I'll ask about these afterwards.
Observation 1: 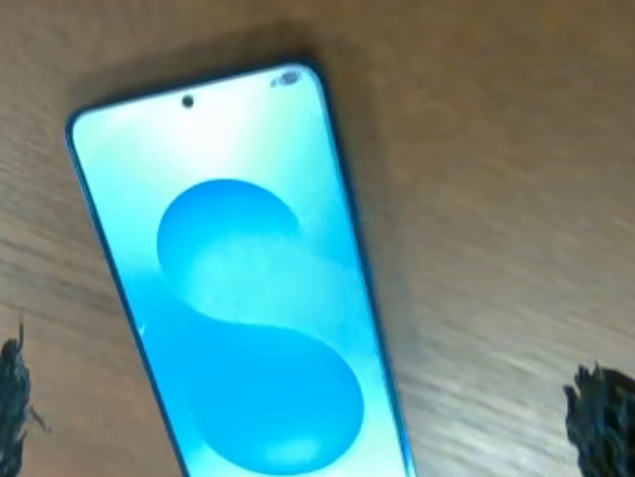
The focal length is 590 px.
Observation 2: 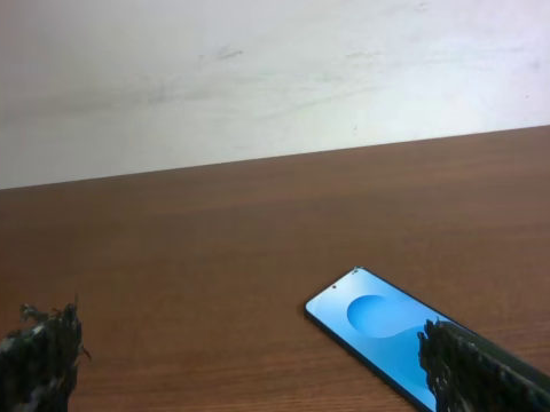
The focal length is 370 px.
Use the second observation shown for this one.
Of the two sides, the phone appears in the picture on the right.
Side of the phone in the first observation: left.
